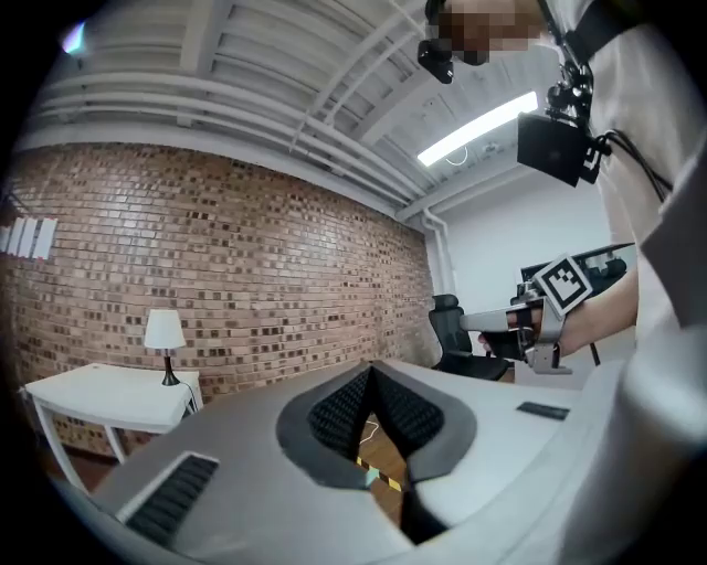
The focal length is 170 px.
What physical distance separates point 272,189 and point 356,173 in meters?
0.968

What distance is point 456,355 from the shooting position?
1.100 metres

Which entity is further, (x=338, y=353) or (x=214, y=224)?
(x=338, y=353)

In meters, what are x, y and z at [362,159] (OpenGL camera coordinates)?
(0.010, 1.268, -1.557)

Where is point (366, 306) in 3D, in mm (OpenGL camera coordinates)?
(43, -280, -1638)

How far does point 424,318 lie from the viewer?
7.604ft

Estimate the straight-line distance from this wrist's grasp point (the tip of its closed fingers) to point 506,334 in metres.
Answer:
0.219

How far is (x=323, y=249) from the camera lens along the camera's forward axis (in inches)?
56.63

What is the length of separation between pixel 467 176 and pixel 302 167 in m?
1.923

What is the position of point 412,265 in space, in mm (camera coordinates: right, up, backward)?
(736, 185, -2359)

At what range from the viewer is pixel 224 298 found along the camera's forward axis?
87.9 cm

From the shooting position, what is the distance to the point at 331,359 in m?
1.279

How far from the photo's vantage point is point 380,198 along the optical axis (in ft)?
7.038

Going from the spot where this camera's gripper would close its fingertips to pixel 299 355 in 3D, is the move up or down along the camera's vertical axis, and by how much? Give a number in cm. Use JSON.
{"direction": "down", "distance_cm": 52.3}

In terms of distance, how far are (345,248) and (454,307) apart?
4.288ft

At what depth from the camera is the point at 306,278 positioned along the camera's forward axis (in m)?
1.287

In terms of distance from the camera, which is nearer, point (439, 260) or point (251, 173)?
point (251, 173)

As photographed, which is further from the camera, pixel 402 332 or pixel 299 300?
pixel 402 332

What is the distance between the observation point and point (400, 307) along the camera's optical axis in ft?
6.512

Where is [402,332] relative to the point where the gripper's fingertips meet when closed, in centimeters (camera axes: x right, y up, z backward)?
(48.2, -60.5, -180.9)

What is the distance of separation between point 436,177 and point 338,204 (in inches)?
64.64

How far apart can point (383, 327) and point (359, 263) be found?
729mm

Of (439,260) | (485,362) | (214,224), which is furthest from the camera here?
(439,260)

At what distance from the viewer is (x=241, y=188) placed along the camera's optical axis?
103.2cm

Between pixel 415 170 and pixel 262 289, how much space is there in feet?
7.736

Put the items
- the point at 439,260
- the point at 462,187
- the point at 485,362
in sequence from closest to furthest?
the point at 485,362 < the point at 462,187 < the point at 439,260

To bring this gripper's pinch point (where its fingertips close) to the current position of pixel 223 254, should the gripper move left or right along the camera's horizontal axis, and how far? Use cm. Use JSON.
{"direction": "left", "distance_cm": 92.3}
